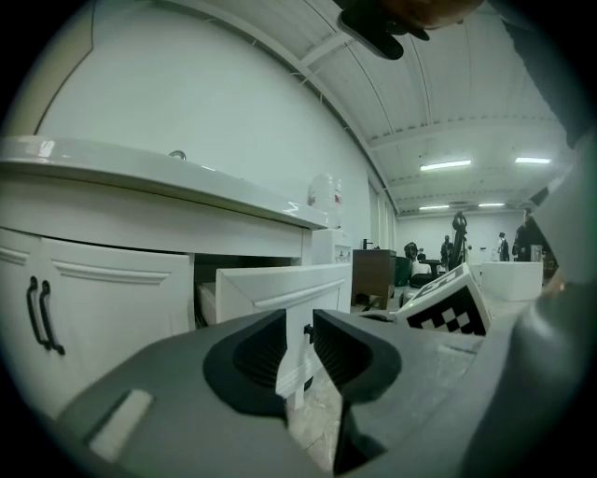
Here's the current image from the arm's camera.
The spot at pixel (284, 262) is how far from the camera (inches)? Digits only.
18.0
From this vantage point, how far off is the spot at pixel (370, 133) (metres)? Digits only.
2.133
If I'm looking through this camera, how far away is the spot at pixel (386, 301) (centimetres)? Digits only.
144.7
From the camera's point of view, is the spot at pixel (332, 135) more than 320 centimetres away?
no
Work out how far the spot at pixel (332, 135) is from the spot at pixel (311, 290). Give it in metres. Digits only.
2.078
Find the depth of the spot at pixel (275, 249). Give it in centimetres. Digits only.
36.2
